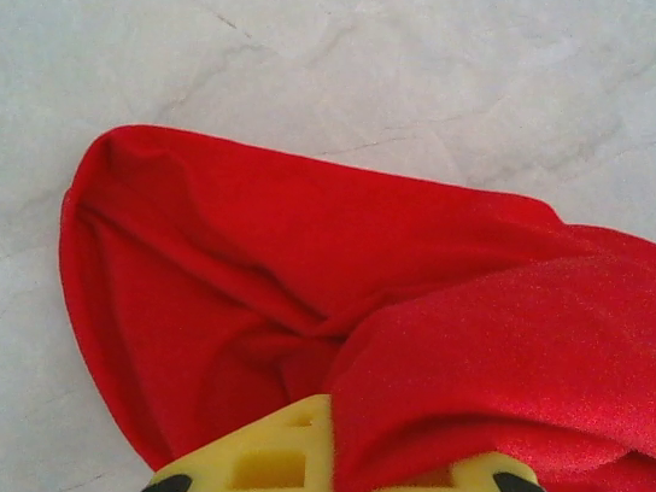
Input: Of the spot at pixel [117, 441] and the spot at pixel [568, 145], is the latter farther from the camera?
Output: yep
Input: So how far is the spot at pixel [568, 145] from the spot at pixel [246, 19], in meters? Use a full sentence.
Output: The direct distance between the spot at pixel [568, 145] and the spot at pixel [246, 19] works out to 0.218 metres.
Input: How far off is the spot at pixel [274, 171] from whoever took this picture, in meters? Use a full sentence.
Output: The image puts the spot at pixel [274, 171] at a depth of 0.212 metres.
